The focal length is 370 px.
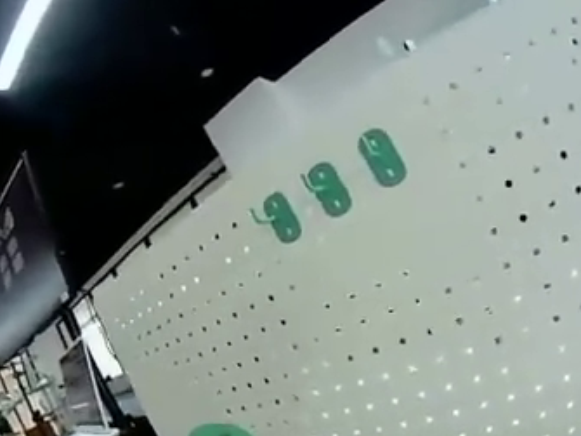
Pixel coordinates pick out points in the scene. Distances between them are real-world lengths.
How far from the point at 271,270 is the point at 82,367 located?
27.62 inches

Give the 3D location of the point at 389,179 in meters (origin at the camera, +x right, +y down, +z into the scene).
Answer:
(0.076, -0.031, 0.276)

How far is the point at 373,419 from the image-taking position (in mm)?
297

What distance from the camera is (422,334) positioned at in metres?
0.273

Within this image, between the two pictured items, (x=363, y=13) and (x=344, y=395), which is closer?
(x=344, y=395)

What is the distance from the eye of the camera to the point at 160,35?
227.6 centimetres

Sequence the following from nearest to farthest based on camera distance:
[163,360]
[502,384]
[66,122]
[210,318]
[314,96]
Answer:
[502,384] → [210,318] → [163,360] → [66,122] → [314,96]

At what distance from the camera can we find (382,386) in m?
0.292

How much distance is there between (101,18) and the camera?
1.877 metres

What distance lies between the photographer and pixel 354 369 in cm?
30.4

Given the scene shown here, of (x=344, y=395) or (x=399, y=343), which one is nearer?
(x=399, y=343)

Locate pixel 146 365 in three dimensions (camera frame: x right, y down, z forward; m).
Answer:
(-0.198, 0.204, 0.453)

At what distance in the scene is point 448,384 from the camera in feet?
0.862

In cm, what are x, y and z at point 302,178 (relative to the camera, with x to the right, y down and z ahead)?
(1.1, -3.4, 31.1)

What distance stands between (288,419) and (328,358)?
0.309ft

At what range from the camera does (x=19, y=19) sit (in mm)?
1191

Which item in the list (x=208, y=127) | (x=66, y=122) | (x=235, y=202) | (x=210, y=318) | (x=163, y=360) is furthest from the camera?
(x=208, y=127)

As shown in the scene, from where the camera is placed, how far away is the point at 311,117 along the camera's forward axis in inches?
116.79

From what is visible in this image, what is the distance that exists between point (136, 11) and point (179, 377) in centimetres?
237.3

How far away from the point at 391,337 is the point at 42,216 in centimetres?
68.8

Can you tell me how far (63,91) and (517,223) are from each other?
9.055ft

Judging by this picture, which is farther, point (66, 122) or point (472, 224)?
point (66, 122)

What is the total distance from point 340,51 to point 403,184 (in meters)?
2.871
